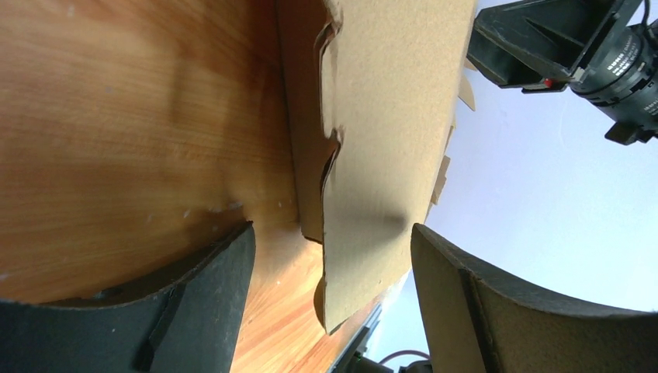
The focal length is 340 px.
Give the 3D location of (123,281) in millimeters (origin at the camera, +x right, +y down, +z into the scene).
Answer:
(-63, 27, 99)

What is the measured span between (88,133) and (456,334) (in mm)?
108

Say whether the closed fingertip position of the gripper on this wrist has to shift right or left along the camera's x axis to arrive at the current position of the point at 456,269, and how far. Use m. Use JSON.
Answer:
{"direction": "right", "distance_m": 0.036}

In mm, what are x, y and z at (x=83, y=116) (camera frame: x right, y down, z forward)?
(-58, -17, 77)

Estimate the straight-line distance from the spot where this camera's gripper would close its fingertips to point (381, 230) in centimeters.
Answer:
2.7

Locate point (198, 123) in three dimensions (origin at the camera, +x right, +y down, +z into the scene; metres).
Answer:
(-0.045, -0.022, 0.110)

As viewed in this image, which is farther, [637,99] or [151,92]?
[637,99]

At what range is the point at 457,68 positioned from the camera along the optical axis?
0.15 m

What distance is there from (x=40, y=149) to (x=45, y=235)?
2.0cm

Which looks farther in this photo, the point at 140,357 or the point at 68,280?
the point at 68,280

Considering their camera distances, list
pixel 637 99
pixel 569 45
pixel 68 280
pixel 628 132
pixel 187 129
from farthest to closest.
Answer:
pixel 628 132, pixel 637 99, pixel 569 45, pixel 187 129, pixel 68 280

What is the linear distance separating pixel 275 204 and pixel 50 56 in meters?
0.11

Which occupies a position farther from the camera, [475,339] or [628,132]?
[628,132]

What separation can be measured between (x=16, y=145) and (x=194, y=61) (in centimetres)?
5.0

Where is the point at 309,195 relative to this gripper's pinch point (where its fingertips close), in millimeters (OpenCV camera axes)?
(-12, -14, 29)

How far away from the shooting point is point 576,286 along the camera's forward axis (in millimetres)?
645

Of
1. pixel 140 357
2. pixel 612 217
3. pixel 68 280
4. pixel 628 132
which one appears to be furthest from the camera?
pixel 612 217

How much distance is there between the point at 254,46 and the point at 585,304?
4.97 inches

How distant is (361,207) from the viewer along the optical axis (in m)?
0.14

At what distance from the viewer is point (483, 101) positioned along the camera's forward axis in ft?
2.30

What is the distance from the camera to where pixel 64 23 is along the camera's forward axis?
0.226 feet

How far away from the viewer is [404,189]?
0.537ft

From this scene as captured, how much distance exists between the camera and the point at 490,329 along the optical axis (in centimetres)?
7.4

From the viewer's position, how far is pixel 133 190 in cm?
9.4

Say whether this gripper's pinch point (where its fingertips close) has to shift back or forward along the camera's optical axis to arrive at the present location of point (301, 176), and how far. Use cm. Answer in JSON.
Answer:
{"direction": "forward", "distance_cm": 2.7}

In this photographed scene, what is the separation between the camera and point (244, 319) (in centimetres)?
17.4

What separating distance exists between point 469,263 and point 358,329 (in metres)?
0.46
